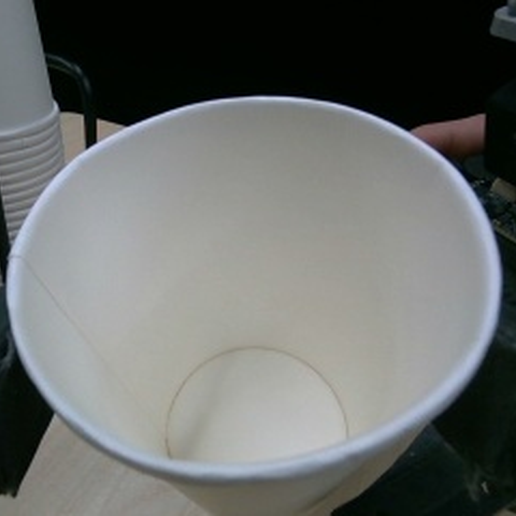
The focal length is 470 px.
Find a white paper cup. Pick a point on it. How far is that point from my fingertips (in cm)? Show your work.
Where the fingertips would meet: pixel (235, 289), depth: about 11.4 cm
White paper cup: pixel (254, 280), depth: about 11.5 cm
Ahead = object depth - fingertip depth = 11.5 - 11.4 = 0.1 cm
Right of the fingertips: about 0.5 cm
Down from the fingertips: about -0.2 cm
Distance = sqrt(ahead^2 + right^2 + down^2) = sqrt(0.1^2 + 0.5^2 + (-0.2)^2) = 0.5 cm
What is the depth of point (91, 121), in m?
0.24
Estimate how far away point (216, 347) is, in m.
0.14
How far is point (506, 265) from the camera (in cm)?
13.0
